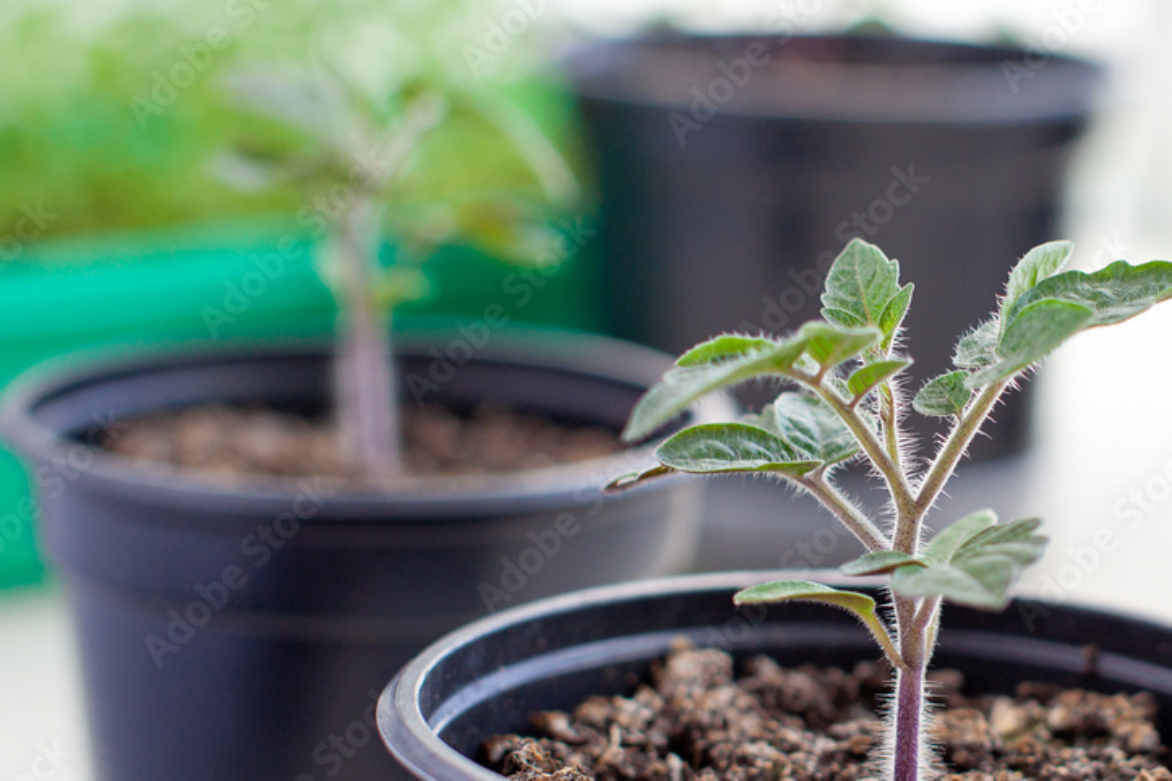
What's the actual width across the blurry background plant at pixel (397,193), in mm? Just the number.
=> 61
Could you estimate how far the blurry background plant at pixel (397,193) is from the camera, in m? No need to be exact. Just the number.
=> 0.49
